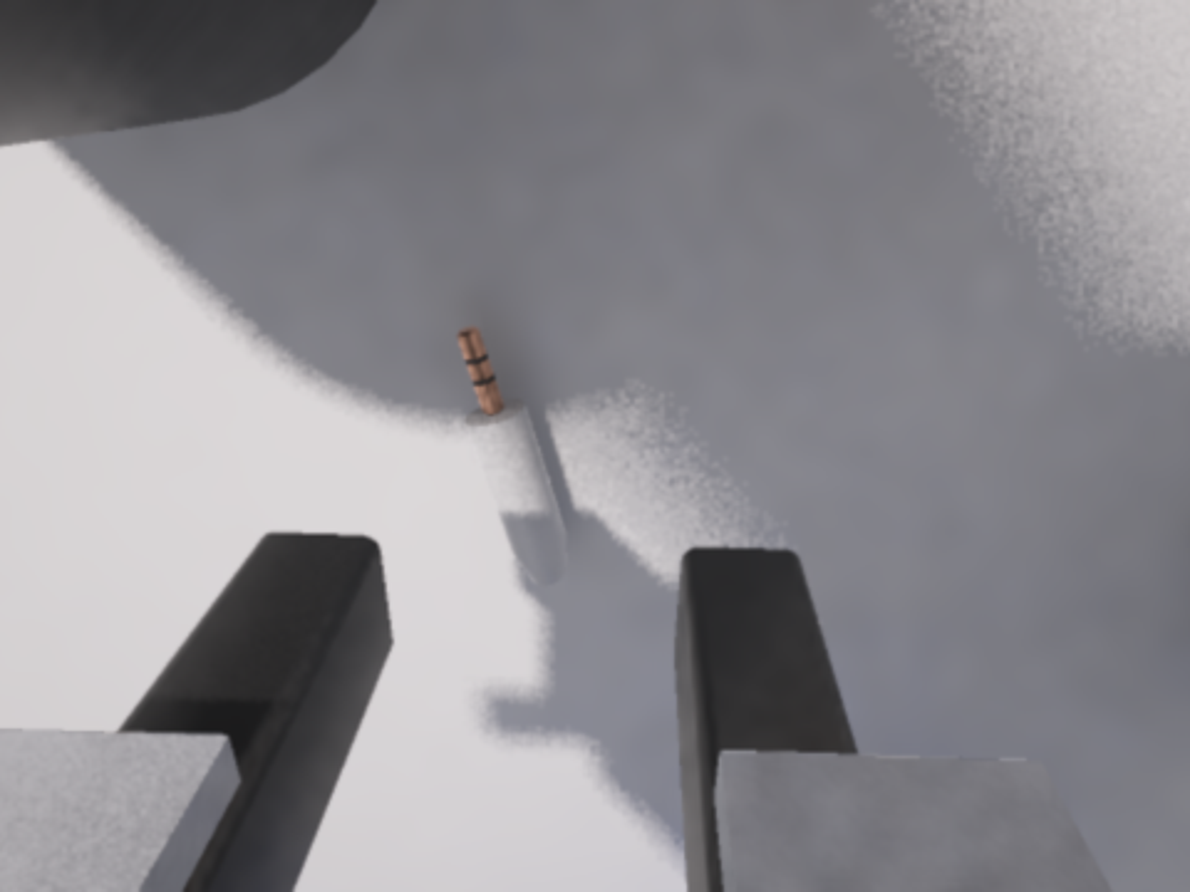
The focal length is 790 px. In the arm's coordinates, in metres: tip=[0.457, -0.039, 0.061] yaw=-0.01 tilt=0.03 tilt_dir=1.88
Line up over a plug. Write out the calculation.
Plug: at (514, 472)
Where the gripper would land: (568, 432)
Error right in the picture ≈ -0.008 m
Error up in the picture ≈ -0.002 m
Picture right, in the arm's axes = (cos(yaw), sin(yaw)) = (cos(-0.01), sin(-0.01)) = (1.000, -0.010)
Picture up, in the arm's axes = (-sin(yaw), cos(yaw)) = (0.010, 1.000)
Move = error right · picture right + error up · picture up = -0.008 · (1.000, -0.010) + (-0.002) · (0.010, 1.000) = (-0.008, -0.002) m
Goal = tip + move = (0.457, -0.039) + (-0.008, -0.002) = (0.449, -0.041) m
Distance to move = √((-0.008)² + (-0.002)²) = 0.008 m
Already lined up (within 0.02 m)? 0.008 < 0.02, so yes
